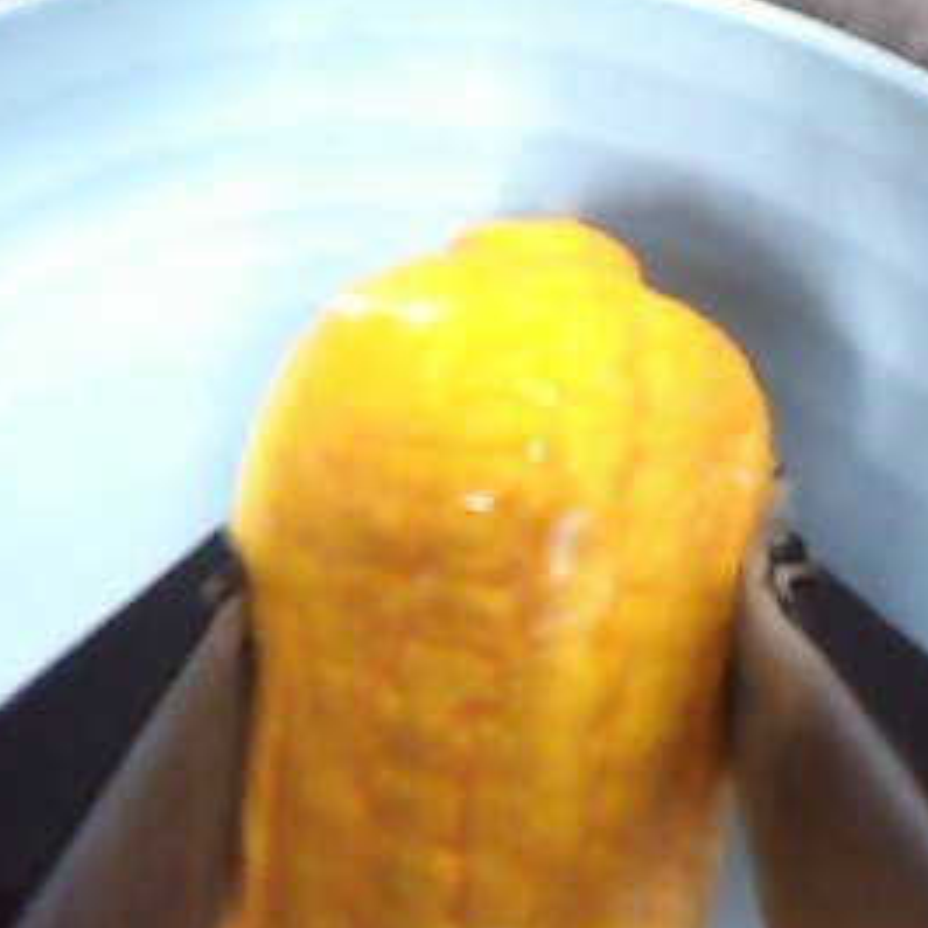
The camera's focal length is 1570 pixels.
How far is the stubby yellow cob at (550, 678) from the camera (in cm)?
11.6
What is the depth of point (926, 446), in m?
0.14
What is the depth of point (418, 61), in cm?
14.3
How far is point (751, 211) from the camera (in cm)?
14.1
